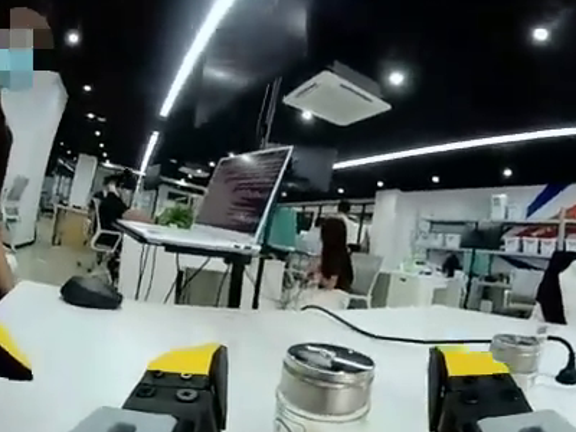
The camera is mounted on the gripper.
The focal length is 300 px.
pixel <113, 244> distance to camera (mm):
2981
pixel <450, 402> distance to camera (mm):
62
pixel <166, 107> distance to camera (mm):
4305
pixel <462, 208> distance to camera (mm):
4842
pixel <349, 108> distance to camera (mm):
3206
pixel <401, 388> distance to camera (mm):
274
